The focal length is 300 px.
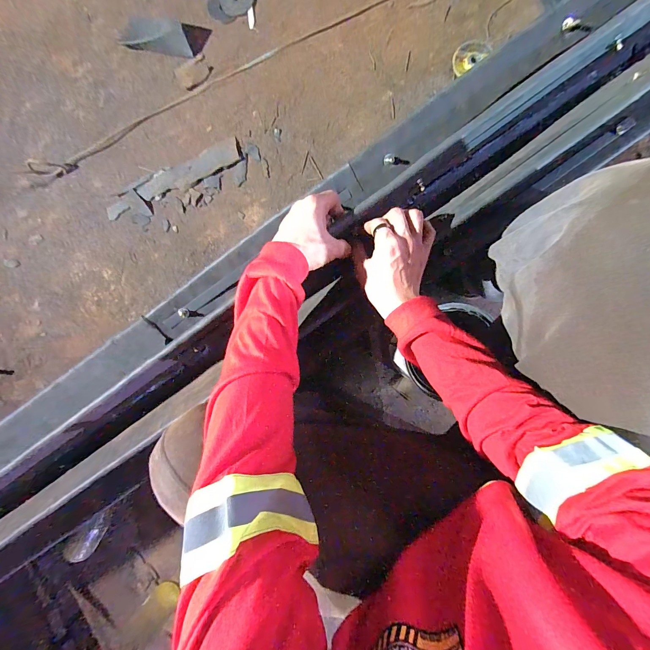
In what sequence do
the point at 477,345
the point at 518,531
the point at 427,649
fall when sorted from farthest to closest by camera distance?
the point at 477,345 → the point at 518,531 → the point at 427,649

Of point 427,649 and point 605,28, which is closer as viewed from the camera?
point 427,649

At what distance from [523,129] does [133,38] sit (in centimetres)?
96.0

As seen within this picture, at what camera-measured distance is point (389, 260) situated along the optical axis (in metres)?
0.335

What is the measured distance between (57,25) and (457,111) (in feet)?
3.558

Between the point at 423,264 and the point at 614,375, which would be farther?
the point at 423,264

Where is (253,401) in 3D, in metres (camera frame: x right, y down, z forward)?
(-0.062, 0.067, 0.260)

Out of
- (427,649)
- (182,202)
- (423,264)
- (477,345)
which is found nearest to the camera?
(427,649)

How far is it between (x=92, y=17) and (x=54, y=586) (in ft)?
4.693

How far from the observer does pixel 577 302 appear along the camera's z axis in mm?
255

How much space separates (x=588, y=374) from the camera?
0.868 feet

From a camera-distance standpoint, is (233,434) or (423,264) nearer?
(233,434)

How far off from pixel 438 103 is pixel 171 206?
64.9 centimetres

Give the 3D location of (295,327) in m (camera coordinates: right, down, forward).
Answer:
(-0.033, 0.003, 0.325)

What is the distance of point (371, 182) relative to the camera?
1.421 ft

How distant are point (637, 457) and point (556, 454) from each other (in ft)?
0.166

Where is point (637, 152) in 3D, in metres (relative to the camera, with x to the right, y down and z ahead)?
(0.681, -0.375, 0.646)

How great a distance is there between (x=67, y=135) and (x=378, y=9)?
83.5 cm

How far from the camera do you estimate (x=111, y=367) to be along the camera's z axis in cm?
46.8

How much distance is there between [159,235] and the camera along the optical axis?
76.2 cm

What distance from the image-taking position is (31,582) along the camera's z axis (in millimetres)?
679

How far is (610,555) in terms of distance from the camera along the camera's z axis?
0.203m

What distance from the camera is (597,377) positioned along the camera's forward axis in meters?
0.260
